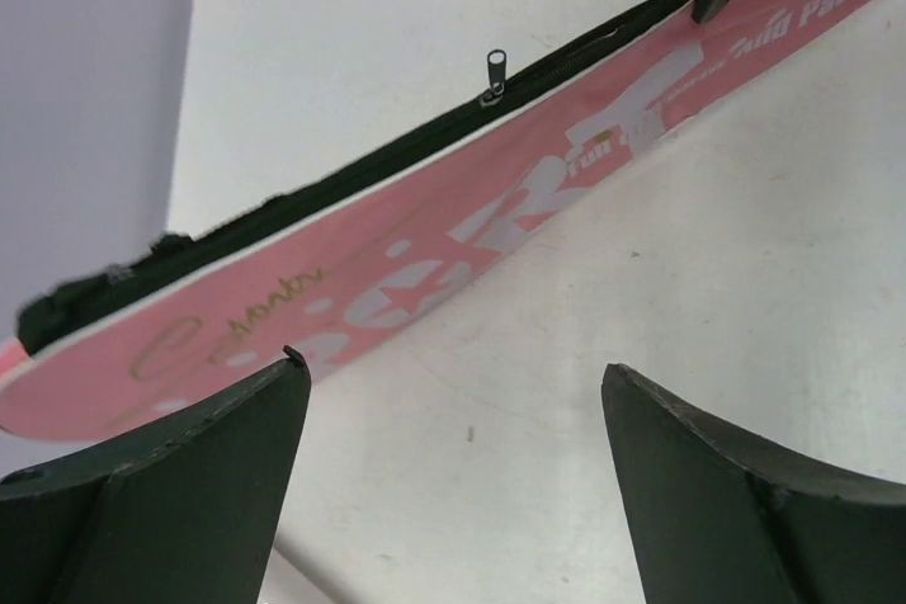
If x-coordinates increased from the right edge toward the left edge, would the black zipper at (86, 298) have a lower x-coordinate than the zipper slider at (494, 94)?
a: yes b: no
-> b
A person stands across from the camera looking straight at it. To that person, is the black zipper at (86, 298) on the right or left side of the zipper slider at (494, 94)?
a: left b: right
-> b
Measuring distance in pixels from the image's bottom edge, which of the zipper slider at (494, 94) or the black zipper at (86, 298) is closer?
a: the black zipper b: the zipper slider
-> a
